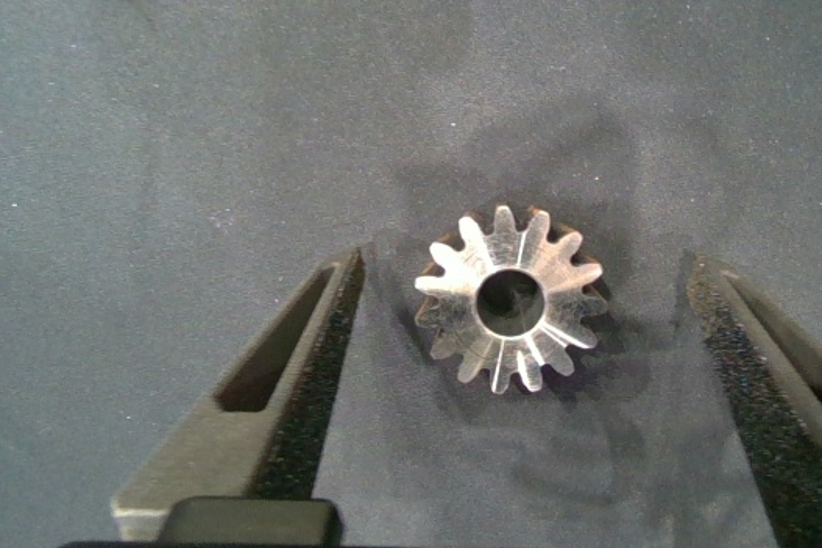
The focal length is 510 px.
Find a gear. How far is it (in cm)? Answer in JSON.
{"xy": [512, 295], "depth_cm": 12.1}
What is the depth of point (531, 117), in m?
0.128
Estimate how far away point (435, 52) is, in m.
0.125
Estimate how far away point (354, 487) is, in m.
0.150
